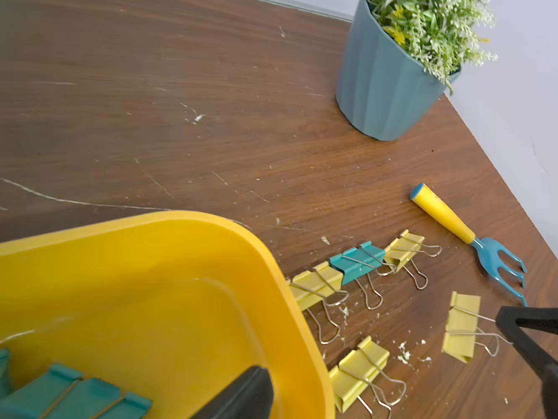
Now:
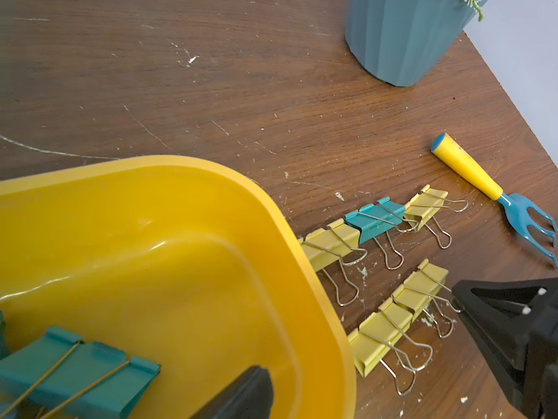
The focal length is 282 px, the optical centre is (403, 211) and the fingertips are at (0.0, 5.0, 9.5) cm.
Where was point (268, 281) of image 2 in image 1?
[256, 320]
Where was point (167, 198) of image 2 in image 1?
[172, 246]
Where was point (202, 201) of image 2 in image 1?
[202, 248]
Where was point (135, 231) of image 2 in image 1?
[137, 275]
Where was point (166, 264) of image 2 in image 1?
[162, 305]
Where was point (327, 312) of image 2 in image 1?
[311, 348]
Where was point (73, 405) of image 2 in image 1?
out of view
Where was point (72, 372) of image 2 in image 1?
[72, 407]
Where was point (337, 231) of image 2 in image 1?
[322, 273]
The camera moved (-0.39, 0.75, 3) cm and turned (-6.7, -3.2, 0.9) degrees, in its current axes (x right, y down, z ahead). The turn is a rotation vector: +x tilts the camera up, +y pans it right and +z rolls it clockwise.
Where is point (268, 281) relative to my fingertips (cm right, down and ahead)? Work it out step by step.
In image 1: (256, 320)
Lens distortion: small
With the camera's turn undone = (256, 320) rotated by (6.7, 3.2, -0.9) degrees = (282, 283)
Shift in x = 282 − 268 = 14 px
Pixels from centre = 282 − 403 = -121 px
Depth = (focal length × move right − pixels from centre × move ahead) / shift = (282 × (-0.39) − (-121) × 3) / 14 = (-109.98 − (-363)) / 14 = 253.02 / 14 = 18.1 cm
Right of the camera ≈ -8.7 cm
Down from the camera ≈ 4.1 cm
From the fingertips = (right, down, depth) − fingertips = (-8.7, 4.1, 18.1) − (0.0, 5.0, 9.5) = (-8.7, -0.9, 8.6) cm
Is that point where the fingertips would close? no
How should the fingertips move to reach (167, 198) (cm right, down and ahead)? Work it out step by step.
In image 1: (172, 246)
Lens distortion: small
With the camera's turn undone = (172, 246) rotated by (6.7, 3.2, -0.9) degrees = (199, 215)
Shift in x = 199 − 167 = 32 px
Pixels from centre = 199 − 403 = -204 px
Depth = (focal length × move right − pixels from centre × move ahead) / shift = (282 × (-0.39) − (-204) × 3) / 32 = (-109.98 − (-612)) / 32 = 502.02 / 32 = 15.7 cm
Right of the camera = (x − centre x) × depth / focal length = (167 − 403) × 15.7 / 282 = -13.1 cm
Down from the camera = (y − centre y) × depth / focal length = (198 − 211) × 15.7 / 282 = -0.7 cm
From the fingertips = (right, down, depth) − fingertips = (-13.1, -0.7, 15.7) − (0.0, 5.0, 9.5) = (-13.1, -5.7, 6.2) cm
Is that point where the fingertips would close? no
